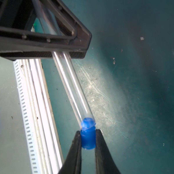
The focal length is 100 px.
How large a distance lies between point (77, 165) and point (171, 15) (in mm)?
231

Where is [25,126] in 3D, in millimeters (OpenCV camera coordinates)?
(-203, 119, 328)

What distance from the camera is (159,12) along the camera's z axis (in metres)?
0.161

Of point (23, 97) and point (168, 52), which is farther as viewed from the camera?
point (23, 97)

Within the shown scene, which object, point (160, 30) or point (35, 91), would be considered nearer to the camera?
point (160, 30)

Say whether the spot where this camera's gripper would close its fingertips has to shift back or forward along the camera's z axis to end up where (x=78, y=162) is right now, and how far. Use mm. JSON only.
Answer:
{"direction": "back", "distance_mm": 25}

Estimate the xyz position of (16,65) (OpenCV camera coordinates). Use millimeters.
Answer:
(-262, -77, 354)

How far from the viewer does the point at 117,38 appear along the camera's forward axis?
0.193 meters

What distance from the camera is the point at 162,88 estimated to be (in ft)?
0.535

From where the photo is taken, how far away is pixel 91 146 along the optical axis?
8.7 centimetres

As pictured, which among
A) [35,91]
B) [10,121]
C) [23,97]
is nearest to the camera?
[35,91]

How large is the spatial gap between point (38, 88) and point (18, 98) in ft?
0.369

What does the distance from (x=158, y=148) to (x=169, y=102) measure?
0.243ft

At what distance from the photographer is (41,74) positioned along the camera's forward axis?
0.972 feet

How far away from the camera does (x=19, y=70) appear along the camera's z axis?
0.346m

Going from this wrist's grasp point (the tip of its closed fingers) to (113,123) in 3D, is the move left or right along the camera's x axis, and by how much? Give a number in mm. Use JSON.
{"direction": "right", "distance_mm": 54}

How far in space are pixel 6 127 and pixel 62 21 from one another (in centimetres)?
46.7

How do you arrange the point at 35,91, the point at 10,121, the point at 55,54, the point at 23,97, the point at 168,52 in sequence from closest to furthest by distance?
the point at 55,54, the point at 168,52, the point at 35,91, the point at 23,97, the point at 10,121

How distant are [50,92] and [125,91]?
199mm

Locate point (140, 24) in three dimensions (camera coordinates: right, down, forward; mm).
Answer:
(99, -107, 174)

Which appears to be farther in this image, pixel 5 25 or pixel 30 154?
pixel 30 154

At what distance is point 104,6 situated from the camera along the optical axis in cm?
20.4

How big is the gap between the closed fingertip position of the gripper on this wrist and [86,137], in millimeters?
13

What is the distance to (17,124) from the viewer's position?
35.1cm

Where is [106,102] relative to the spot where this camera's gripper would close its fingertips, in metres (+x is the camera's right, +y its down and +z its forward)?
(0.042, -0.017, 0.107)

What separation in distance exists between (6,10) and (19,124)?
0.376 m

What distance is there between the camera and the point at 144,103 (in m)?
0.175
